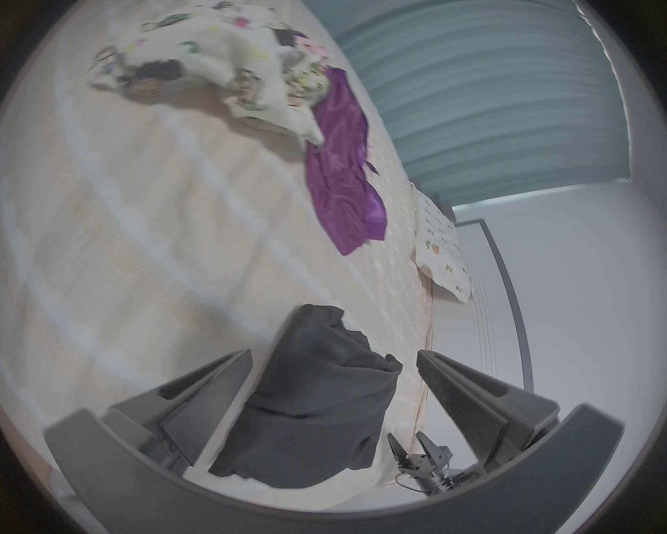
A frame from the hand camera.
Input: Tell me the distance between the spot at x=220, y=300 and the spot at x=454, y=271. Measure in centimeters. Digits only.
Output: 87.8
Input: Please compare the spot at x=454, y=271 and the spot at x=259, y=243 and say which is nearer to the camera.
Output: spot at x=259, y=243
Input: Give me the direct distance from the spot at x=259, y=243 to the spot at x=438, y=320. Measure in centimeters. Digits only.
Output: 88.0
